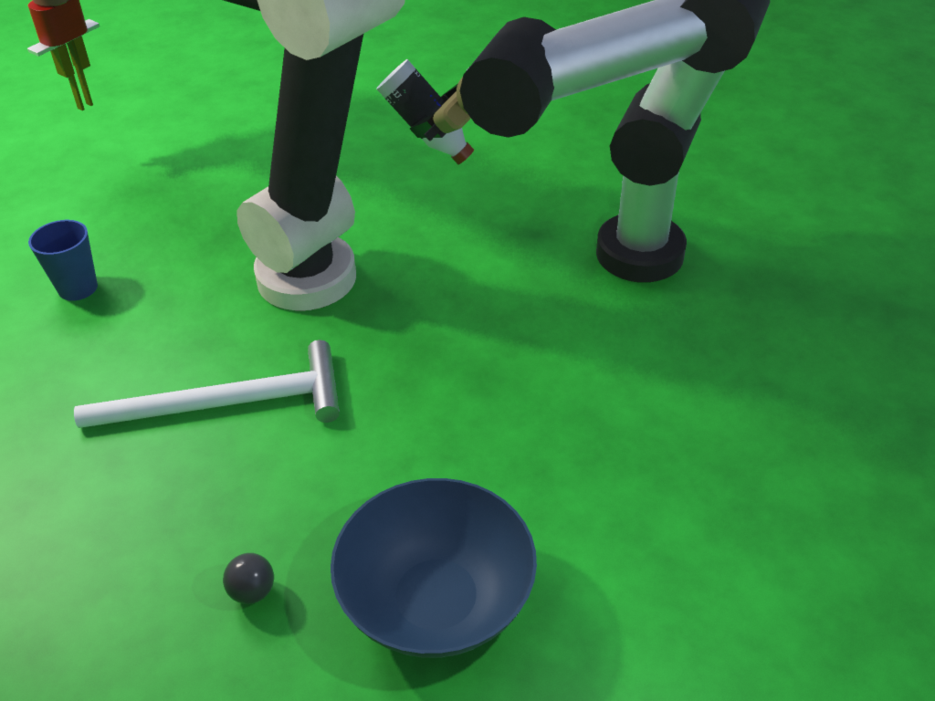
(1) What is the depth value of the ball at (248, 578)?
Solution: 905 millimeters.
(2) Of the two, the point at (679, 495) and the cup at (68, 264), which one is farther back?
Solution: The cup at (68, 264).
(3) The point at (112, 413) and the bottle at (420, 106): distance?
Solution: 538 millimeters.
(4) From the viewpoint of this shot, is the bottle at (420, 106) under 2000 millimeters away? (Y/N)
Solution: Y.
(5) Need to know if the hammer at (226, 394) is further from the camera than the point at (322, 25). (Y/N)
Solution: Y.
